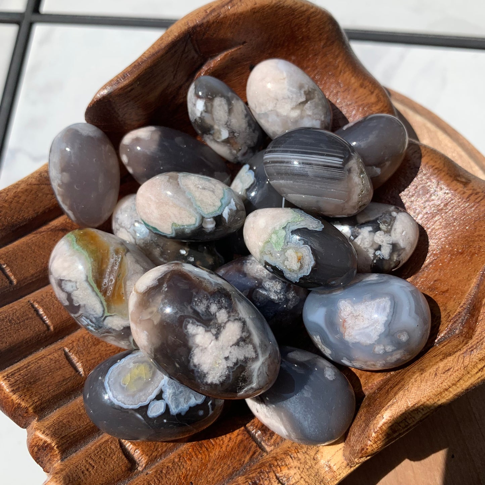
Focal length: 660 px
What would the polished oval stone located at (203,332) measure tip to tip? Report lengths in centimeters.
4.3 cm

Please work out how wide the polished oval stone located at (203,332) is. Report lengths in centimeters.
2.8 cm

